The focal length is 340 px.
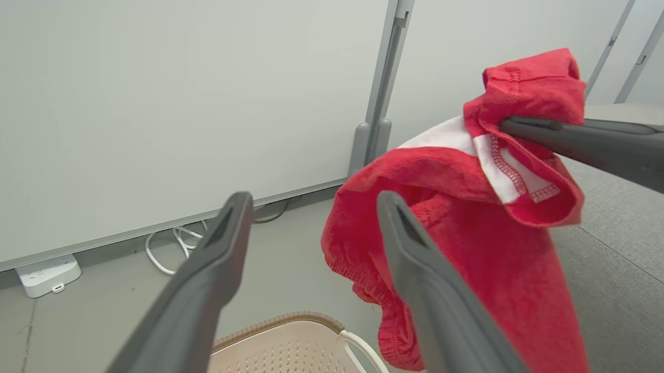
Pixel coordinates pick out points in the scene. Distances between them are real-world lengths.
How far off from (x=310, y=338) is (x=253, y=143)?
0.405 m

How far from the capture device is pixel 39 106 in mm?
464

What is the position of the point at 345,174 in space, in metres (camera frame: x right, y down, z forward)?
(0.036, -0.032, 0.910)

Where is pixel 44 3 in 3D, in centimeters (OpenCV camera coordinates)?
(-38.0, -24.3, 40.7)

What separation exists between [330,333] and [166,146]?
43.5 cm

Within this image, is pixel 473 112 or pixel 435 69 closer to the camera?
pixel 473 112

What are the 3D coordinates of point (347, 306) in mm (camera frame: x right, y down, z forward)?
(30, 240, 669)

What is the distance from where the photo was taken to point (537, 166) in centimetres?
16.7

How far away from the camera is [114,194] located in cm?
59.7

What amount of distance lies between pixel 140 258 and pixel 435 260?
0.779 m

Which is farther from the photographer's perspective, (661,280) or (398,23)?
(398,23)

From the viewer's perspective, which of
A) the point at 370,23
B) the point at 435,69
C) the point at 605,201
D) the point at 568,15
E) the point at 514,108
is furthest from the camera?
the point at 568,15

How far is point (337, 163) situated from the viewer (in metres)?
0.870

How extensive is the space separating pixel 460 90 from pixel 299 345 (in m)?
0.818

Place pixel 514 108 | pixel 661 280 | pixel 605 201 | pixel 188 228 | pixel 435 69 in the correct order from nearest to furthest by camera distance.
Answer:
1. pixel 514 108
2. pixel 661 280
3. pixel 605 201
4. pixel 188 228
5. pixel 435 69

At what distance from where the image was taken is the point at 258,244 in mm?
783

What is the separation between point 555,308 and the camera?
7.18 inches

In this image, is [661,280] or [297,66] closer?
[661,280]

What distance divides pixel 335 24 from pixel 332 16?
16 millimetres

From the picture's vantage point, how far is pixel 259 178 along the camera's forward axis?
76.0cm

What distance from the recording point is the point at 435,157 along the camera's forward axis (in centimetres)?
19.2

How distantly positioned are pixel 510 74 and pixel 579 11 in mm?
1207

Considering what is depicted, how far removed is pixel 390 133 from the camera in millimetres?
910
